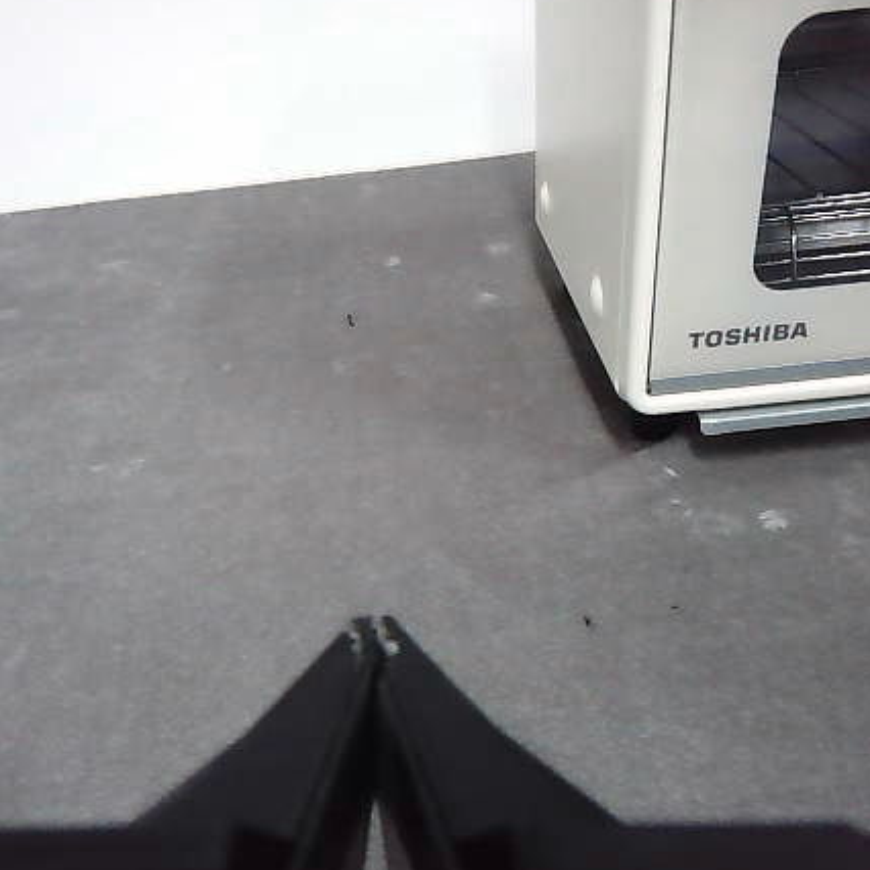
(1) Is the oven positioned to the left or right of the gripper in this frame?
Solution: It's right for the oven.
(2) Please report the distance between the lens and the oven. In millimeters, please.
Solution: I'd say 296 mm.
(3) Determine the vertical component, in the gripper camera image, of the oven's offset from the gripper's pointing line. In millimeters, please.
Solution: Nudge it 58 mm up.
